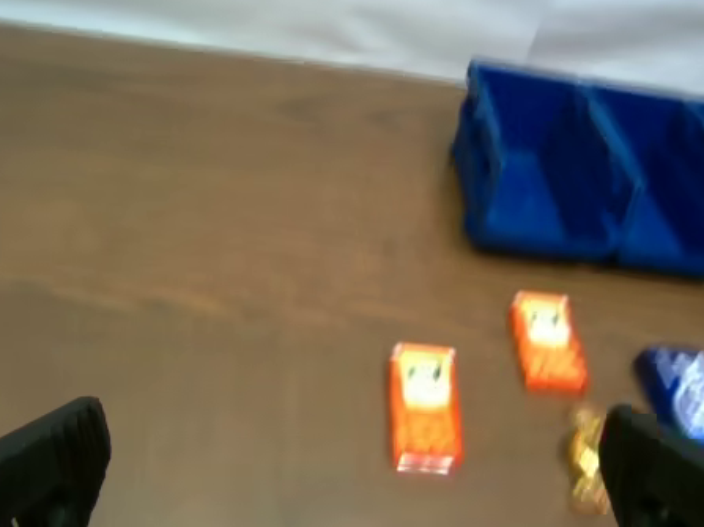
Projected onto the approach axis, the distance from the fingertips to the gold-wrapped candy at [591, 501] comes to 11.6 cm.
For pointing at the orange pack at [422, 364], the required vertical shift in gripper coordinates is down.
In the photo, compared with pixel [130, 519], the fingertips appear higher.
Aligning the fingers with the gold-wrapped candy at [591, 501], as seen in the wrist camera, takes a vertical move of 16.6 cm down.
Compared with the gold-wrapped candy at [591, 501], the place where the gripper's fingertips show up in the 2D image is higher.
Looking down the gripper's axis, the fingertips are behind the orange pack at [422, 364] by 16.9 cm.
